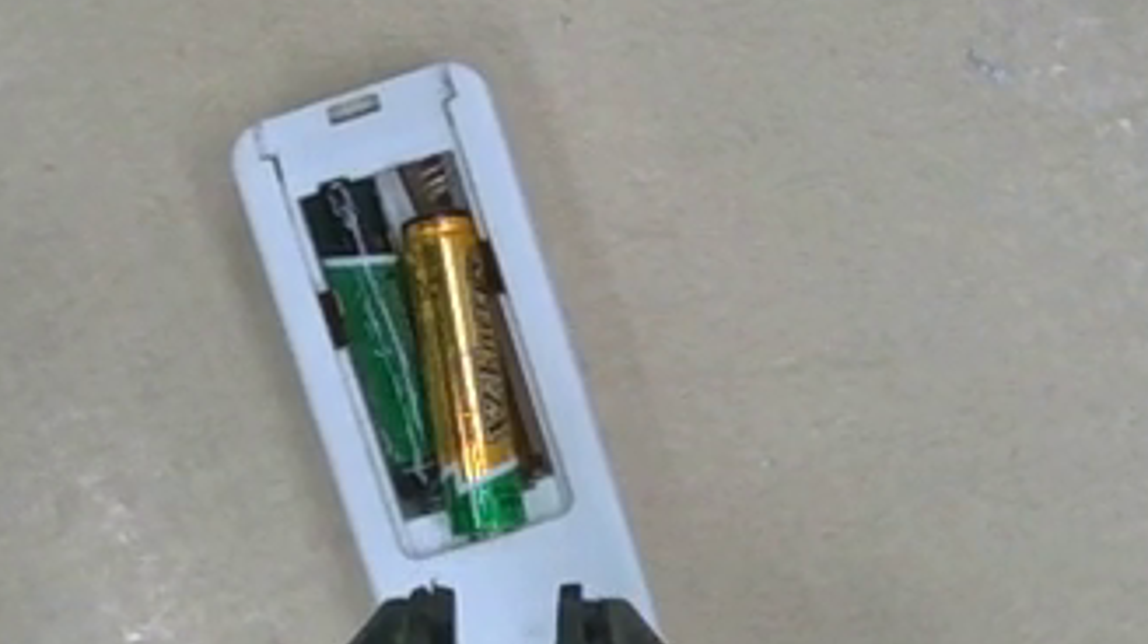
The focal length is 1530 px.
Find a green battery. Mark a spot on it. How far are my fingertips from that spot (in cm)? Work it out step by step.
Where the fingertips would meet: at (509, 599), depth ≈ 14.8 cm
Green battery: at (341, 211), depth ≈ 20.0 cm
Ahead = object depth - fingertip depth = 20.0 - 14.8 = 5.2 cm
Right of the fingertips ≈ -2.3 cm
Down from the fingertips ≈ -4.2 cm
Distance = √(ahead² + right² + down²) = √(5.2² + (-2.3)² + (-4.2)²) = 7.1 cm
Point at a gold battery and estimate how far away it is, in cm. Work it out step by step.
Pixel: (453, 309)
Edges: (439, 213), (484, 483)
Size in pixels = √((484 - 439)² + (483 - 213)²) = 274 px
Actual size ≈ 3.5 cm
Distance = focal length · actual size / size in pixels = 1530 · 3.5 / 274 = 19.5 cm
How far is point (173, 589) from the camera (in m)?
0.22
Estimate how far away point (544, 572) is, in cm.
20.2
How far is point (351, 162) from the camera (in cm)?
19.9
